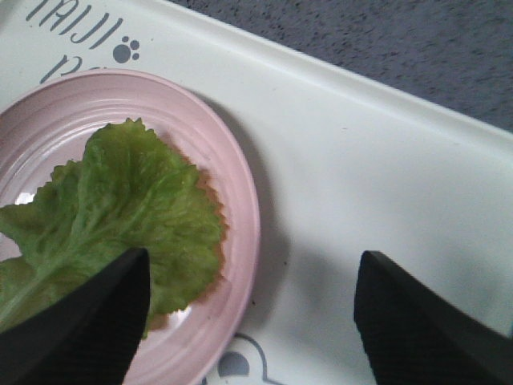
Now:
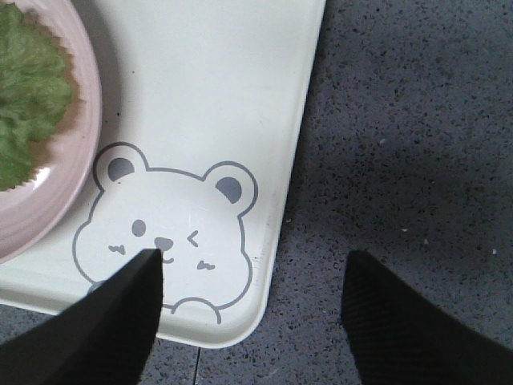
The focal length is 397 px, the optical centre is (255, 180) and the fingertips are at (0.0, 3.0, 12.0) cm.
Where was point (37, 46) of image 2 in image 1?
[199, 212]
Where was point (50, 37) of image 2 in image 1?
[214, 203]
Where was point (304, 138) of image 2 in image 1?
out of view
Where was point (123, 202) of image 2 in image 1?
out of view
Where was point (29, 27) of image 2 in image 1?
[200, 192]
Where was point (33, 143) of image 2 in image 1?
[158, 316]
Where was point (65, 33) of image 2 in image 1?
[230, 202]
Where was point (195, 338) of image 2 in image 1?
out of view
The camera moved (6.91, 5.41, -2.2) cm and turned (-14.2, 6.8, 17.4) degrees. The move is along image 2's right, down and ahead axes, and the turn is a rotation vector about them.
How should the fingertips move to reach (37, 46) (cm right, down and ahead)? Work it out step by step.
Match in image 1: (199, 212)
Lens distortion: small
Without the rotation = (199, 212) rotated by (14.2, -6.8, -17.4) degrees = (147, 137)
Shift in x = 147 - 37 = 110 px
Pixels from centre = 147 - 255 = -108 px
Depth = (focal length * move right - pixels from centre * move ahead) / shift = (397 * 6.91 - (-108) * (-2.2)) / 110 = (2743.27 - 237.6) / 110 = 2505.67 / 110 = 22.8 cm
Right of the camera ~ -12.4 cm
Down from the camera ~ -7.6 cm
Offset = (right, down, depth) - fingertips = (-12.4, -7.6, 22.8) - (0.0, 3.0, 12.0) = (-12.4, -10.6, 10.8) cm
Would closing now pinch that exact spot? no
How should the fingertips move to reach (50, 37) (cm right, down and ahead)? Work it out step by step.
Match in image 1: (214, 203)
Lens distortion: small
Without the rotation = (214, 203) rotated by (14.2, -6.8, -17.4) degrees = (159, 124)
Shift in x = 159 - 50 = 109 px
Pixels from centre = 159 - 255 = -96 px
Depth = (focal length * move right - pixels from centre * move ahead) / shift = (397 * 6.91 - (-96) * (-2.2)) / 109 = (2743.27 - 211.2) / 109 = 2532.07 / 109 = 23.2 cm
Right of the camera = (x - centre x) * depth / focal length = (50 - 255) * 23.2 / 397 = -12.0 cm
Down from the camera = (y - centre y) * depth / focal length = (37 - 180) * 23.2 / 397 = -8.4 cm
Offset = (right, down, depth) - fingertips = (-12.0, -8.4, 23.2) - (0.0, 3.0, 12.0) = (-12.0, -11.4, 11.2) cm
Would closing now pinch that exact spot? no
